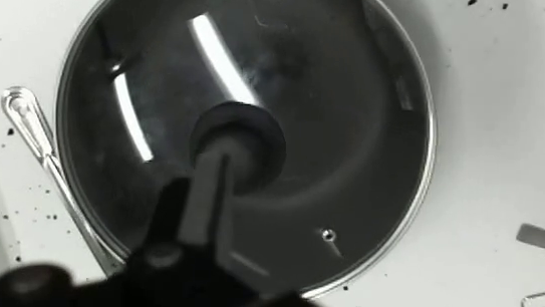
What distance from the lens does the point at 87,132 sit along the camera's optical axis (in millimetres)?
542

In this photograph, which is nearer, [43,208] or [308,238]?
[308,238]

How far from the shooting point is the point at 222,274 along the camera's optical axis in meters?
0.114

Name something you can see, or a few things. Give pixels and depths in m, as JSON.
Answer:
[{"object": "lid", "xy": [340, 57], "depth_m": 0.545}]

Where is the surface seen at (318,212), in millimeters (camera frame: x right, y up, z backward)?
(37, -46, -585)

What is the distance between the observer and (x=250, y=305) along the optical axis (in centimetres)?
10.0

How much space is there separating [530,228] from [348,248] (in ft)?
0.567

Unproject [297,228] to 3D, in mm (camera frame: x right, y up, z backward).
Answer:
(20, -58, -583)

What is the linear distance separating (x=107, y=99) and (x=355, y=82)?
191 mm

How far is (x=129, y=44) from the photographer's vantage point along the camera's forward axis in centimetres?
55.5

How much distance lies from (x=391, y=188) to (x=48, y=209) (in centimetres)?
29.9

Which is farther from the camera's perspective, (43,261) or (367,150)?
(43,261)

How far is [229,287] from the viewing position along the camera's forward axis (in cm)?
11.0

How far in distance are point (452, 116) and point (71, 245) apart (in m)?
0.339

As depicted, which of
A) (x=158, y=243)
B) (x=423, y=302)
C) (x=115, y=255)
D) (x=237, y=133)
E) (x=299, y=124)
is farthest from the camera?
(x=423, y=302)

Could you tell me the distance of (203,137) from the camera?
0.427 meters

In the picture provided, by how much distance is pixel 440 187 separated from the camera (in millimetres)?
597

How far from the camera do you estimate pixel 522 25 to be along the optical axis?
1.779 feet
